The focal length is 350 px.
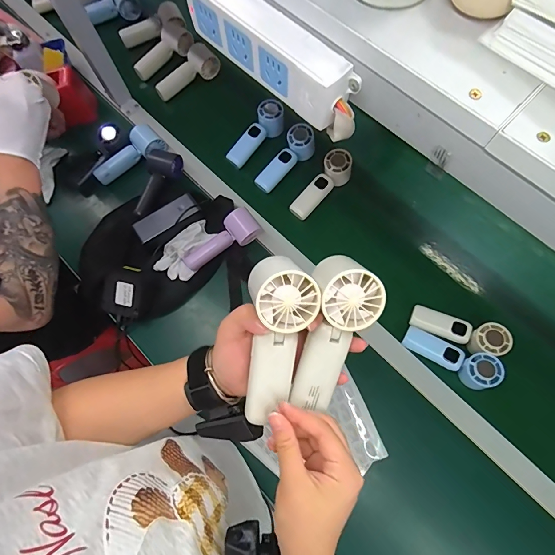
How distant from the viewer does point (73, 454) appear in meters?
0.29

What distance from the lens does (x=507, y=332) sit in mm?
571

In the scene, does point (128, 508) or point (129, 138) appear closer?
point (128, 508)

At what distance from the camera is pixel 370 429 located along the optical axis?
57.1cm

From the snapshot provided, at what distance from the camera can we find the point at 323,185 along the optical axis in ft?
2.26

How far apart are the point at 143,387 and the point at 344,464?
207mm

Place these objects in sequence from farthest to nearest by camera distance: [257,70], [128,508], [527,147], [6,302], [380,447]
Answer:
[380,447], [6,302], [257,70], [128,508], [527,147]

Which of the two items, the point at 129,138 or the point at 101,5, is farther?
the point at 101,5

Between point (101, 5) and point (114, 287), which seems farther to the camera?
point (101, 5)

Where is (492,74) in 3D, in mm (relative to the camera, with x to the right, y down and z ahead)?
(144, -136, 236)

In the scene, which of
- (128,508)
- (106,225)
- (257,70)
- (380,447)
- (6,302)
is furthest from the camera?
(106,225)

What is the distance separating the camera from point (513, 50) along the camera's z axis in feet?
0.77

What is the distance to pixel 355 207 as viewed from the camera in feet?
2.39

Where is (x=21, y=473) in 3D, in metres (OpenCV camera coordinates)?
(-0.174, 0.133, 0.240)

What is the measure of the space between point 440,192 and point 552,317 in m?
0.32

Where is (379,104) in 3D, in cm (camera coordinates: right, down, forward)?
(8.4, -14.2, 28.8)

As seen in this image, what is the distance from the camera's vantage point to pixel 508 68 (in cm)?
23.5

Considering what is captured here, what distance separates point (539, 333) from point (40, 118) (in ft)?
3.08

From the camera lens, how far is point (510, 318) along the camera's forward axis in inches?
28.55

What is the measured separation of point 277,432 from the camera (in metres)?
0.30

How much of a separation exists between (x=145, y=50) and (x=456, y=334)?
0.89m

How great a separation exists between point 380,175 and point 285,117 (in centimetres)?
23.0

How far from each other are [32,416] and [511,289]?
0.79m
